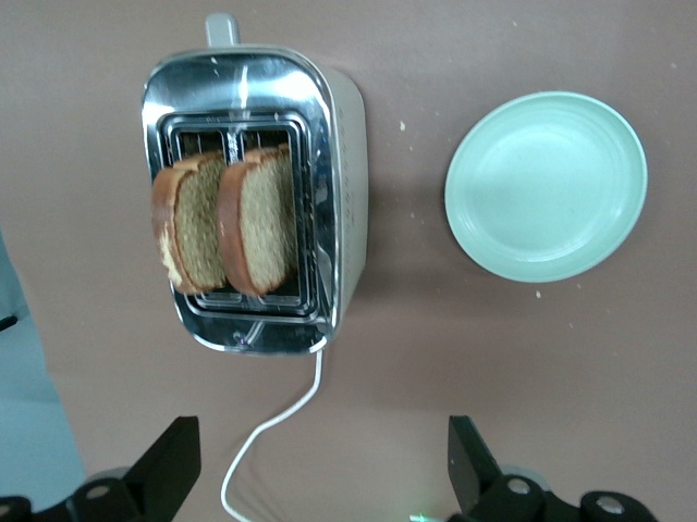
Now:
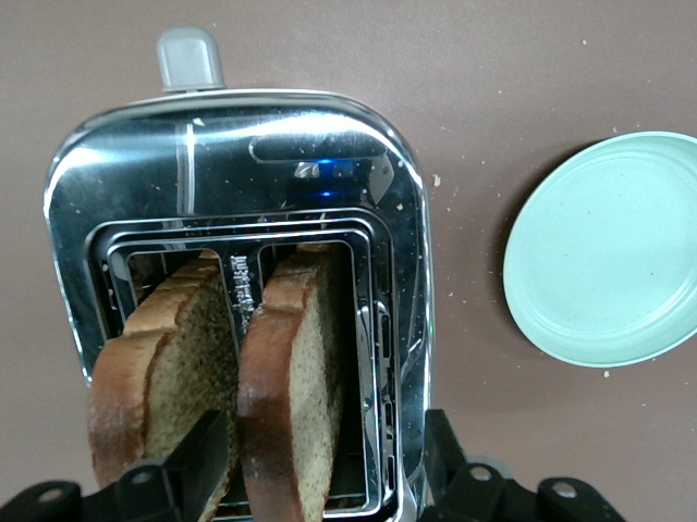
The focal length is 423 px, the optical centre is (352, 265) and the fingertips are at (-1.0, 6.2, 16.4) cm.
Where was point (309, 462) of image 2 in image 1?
[255, 243]
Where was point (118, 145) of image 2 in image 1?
[176, 72]
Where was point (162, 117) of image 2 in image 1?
[198, 59]
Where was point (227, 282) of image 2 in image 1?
[226, 149]
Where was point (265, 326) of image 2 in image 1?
[236, 164]
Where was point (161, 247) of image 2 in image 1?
[195, 128]
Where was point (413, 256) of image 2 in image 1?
[321, 139]
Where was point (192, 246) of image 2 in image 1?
[210, 129]
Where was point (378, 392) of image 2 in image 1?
[304, 223]
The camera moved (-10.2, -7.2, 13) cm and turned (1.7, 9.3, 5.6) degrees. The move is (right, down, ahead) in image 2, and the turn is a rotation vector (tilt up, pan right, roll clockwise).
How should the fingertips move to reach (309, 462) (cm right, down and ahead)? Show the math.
In image 1: (255, 243)
Lens distortion: small
With the camera's turn undone = (255, 243) rotated by (-1.7, -9.3, -5.6) degrees = (178, 268)
Disparity in y = 268 - 462 = -194 px
Pixels from centre = 268 - 265 = 3 px
Depth = (focal length × move down - pixels from centre × move ahead) / disparity = (423 × (-7.2) - 3 × 13) / (-194) = (-3045.6 - 39) / (-194) = -3084.6 / (-194) = 15.9 cm
Right of the camera = (x - centre x) × depth / focal length = (309 - 352) × 15.9 / 423 = -1.6 cm
Down from the camera = (y - centre y) × depth / focal length = (462 - 265) × 15.9 / 423 = 7.4 cm
From the fingertips = (right, down, depth) - fingertips = (-1.6, 7.4, 15.9) - (-1.0, 6.2, 16.4) = (-0.6, 1.2, -0.5) cm
Between the fingers? maybe
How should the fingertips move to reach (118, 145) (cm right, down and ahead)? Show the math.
In image 1: (176, 72)
Lens distortion: small
With the camera's turn undone = (176, 72) rotated by (-1.7, -9.3, -5.6) degrees = (72, 93)
Disparity in y = 93 - 145 = -52 px
Pixels from centre = 93 - 265 = -172 px
Depth = (focal length × move down - pixels from centre × move ahead) / disparity = (423 × (-7.2) - (-172) × 13) / (-52) = (-3045.6 - (-2236)) / (-52) = -809.6 / (-52) = 15.6 cm
Right of the camera = (x - centre x) × depth / focal length = (118 - 352) × 15.6 / 423 = -8.6 cm
Down from the camera = (y - centre y) × depth / focal length = (145 - 265) × 15.6 / 423 = -4.4 cm
From the fingertips = (right, down, depth) - fingertips = (-8.6, -4.4, 15.6) - (-1.0, 6.2, 16.4) = (-7.6, -10.6, -0.8) cm
Between the fingers? no
